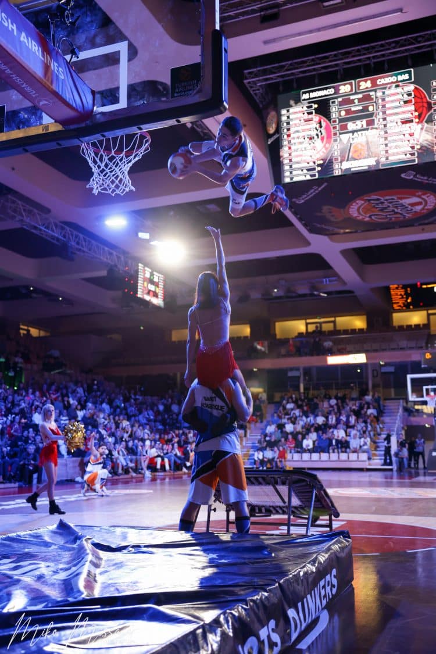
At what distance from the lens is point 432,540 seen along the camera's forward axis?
5379mm

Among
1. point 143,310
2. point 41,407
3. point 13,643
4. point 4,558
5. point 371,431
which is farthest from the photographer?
point 143,310

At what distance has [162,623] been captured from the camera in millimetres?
2041

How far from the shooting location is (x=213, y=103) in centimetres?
434

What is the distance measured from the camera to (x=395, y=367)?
2681cm

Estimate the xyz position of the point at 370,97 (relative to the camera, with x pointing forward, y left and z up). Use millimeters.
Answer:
(9414, -2498, 3774)

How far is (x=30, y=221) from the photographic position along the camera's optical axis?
1420 cm

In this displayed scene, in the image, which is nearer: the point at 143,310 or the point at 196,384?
the point at 196,384

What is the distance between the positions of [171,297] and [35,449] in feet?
25.5

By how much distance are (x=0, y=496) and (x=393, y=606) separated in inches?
364

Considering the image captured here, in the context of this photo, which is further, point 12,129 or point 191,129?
point 191,129

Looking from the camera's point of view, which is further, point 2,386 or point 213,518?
point 2,386

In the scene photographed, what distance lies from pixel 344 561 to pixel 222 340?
1.67m

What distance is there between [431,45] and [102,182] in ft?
20.4

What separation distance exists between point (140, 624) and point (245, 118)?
10598mm

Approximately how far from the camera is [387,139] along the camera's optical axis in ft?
31.0

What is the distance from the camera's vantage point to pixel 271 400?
2938 cm

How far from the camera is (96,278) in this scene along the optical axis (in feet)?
76.3

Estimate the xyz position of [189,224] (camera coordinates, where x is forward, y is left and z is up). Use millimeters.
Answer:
(17156, 844, 3082)

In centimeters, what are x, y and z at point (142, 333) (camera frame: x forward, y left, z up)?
(3281, 435, -40)

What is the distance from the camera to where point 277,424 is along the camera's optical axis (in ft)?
80.3

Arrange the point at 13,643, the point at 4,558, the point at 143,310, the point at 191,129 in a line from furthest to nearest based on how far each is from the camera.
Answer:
1. the point at 143,310
2. the point at 191,129
3. the point at 4,558
4. the point at 13,643

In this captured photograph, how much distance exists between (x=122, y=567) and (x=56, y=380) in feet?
71.9
